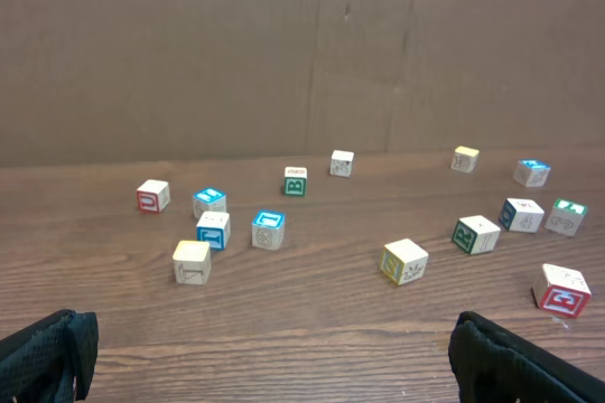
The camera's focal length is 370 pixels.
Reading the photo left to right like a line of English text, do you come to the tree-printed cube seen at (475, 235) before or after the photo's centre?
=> After
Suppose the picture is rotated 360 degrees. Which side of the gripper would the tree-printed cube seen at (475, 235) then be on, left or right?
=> Right
